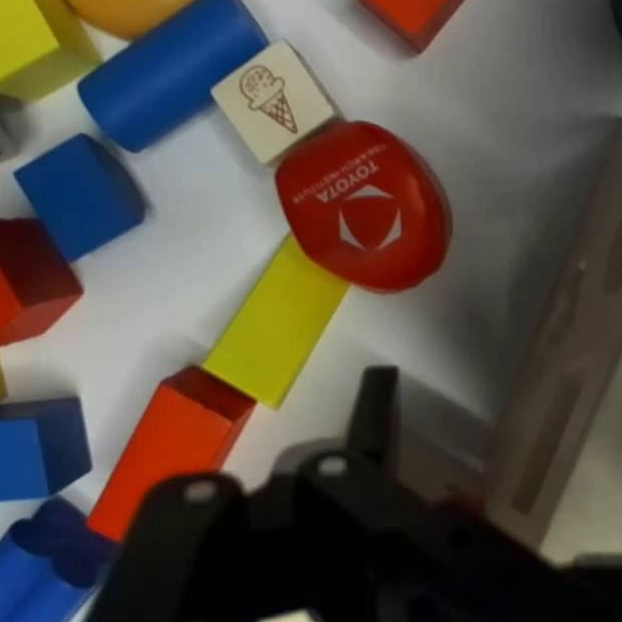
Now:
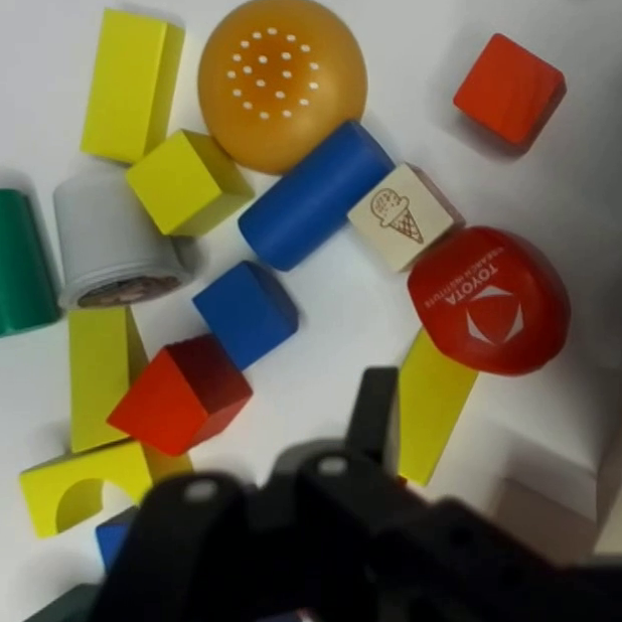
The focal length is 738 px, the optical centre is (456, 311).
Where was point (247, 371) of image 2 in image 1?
[76, 265]
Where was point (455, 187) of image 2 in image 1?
[338, 76]
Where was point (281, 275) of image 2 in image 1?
[127, 156]
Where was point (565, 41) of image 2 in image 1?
out of view
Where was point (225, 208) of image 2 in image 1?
[64, 72]
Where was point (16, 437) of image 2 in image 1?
out of view
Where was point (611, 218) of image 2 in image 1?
[505, 136]
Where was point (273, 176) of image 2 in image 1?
[124, 40]
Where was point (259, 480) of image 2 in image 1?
[84, 392]
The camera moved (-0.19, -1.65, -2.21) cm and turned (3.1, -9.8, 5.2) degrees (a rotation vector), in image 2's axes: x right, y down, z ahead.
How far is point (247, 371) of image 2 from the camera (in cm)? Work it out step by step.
Match in image 1: (76, 265)
Lens distortion: small
Without the rotation = (76, 265) rotated by (-3.1, 9.8, -5.2) degrees = (224, 334)
Shift in y = 334 − 371 = -37 px
Pixels from centre = 334 − 311 = 23 px
Depth = (focal length × move down − pixels from centre × move ahead) ÷ shift = (738 × (-1.65) − 23 × (-2.21)) ÷ (-37) = (-1217.7 − (-50.83)) ÷ (-37) = -1166.87 ÷ (-37) = 31.5 cm
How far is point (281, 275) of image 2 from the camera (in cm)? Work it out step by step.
Match in image 1: (127, 156)
Lens distortion: small
Without the rotation = (127, 156) rotated by (-3.1, 9.8, -5.2) degrees = (261, 228)
Shift in y = 228 − 275 = -47 px
Pixels from centre = 228 − 311 = -83 px
Depth = (focal length × move down − pixels from centre × move ahead) ÷ shift = (738 × (-1.65) − (-83) × (-2.21)) ÷ (-47) = (-1217.7 − 183.43) ÷ (-47) = -1401.13 ÷ (-47) = 29.8 cm
